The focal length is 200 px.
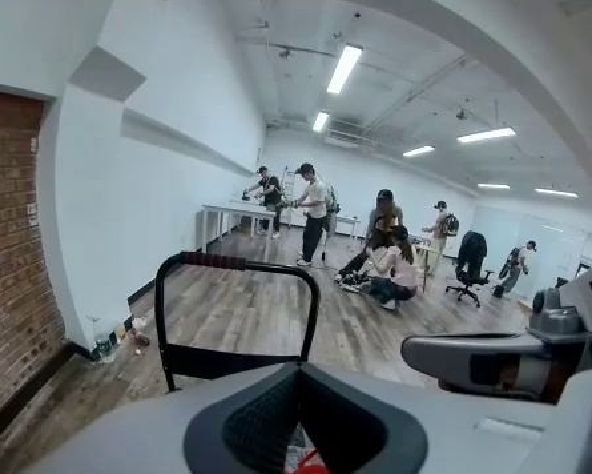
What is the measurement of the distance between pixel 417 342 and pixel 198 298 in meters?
1.866

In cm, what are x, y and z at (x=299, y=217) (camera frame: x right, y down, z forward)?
(11.4, -56.0, 577.1)

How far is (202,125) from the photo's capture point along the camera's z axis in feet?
6.861

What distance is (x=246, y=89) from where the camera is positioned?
10.591 feet

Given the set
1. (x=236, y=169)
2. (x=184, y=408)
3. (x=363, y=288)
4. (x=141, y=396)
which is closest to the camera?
(x=184, y=408)

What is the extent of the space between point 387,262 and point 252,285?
1.537 metres

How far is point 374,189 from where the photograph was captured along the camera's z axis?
5.399m

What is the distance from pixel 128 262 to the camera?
50.84 inches

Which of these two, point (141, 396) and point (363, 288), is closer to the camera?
point (141, 396)

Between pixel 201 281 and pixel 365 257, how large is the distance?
2.024 m

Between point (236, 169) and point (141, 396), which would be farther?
point (236, 169)

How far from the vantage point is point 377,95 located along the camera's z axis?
3.560 m

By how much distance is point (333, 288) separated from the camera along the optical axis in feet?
7.869

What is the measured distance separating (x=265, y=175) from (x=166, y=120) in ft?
8.520

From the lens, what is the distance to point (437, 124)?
395.5 cm

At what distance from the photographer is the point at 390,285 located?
2.040m

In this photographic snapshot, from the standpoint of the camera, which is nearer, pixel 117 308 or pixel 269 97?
pixel 117 308

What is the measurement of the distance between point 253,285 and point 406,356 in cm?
209.7

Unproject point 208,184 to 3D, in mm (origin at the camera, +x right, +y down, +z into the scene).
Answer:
(-1244, -773, 2725)

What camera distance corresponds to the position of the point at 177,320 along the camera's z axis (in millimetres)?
1300

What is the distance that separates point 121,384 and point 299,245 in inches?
144.73

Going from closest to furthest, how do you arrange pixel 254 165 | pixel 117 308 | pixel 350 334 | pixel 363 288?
pixel 117 308 < pixel 350 334 < pixel 363 288 < pixel 254 165

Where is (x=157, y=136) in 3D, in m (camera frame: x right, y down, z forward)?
(-1.158, -0.888, 1.443)
